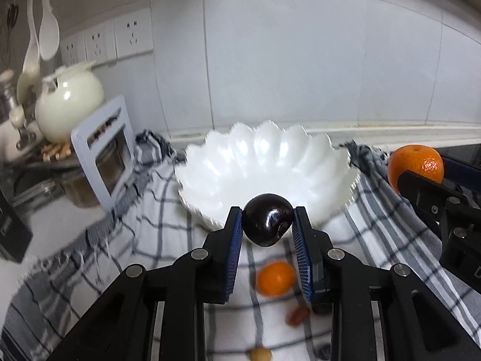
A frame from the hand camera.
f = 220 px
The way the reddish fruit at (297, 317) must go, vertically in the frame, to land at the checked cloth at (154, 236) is up.
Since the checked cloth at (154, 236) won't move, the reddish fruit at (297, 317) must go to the left in the image to meet it.
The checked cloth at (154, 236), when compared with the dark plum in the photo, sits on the left.
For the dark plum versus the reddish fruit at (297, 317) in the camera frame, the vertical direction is up.
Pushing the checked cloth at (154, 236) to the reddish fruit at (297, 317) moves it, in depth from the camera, closer
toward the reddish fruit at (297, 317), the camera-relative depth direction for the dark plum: farther
